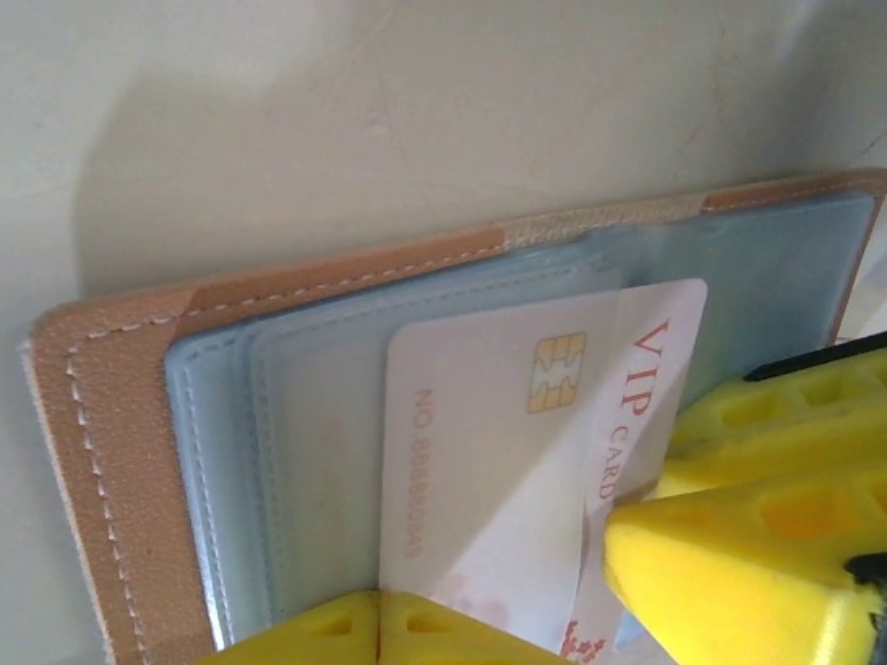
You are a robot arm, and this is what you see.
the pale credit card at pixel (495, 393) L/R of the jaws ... right
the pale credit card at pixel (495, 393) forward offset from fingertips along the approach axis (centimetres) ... 0.9
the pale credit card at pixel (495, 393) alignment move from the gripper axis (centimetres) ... right by 1.6; up by 3.4
